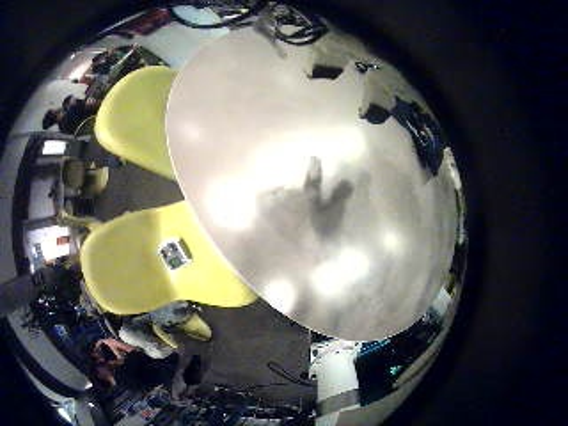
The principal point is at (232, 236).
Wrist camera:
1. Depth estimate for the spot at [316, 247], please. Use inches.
5.4 inches.
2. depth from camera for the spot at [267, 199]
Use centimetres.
Looks like 14.8 centimetres.
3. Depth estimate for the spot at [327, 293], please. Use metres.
That's 0.139 metres.
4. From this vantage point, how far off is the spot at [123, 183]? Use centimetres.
Maybe 143.8 centimetres.
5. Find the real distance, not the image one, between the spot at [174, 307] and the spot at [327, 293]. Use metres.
approx 1.131 metres
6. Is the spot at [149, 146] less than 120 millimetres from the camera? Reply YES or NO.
NO
